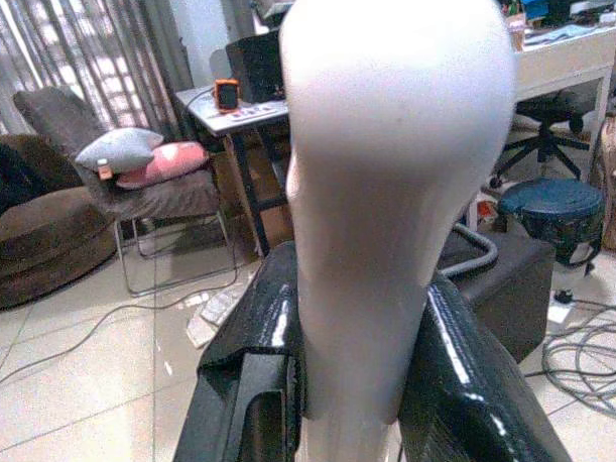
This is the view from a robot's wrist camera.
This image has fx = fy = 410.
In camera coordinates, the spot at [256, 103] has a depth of 1.110 m.
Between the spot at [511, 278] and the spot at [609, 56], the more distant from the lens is the spot at [609, 56].
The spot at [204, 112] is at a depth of 1.136 m.
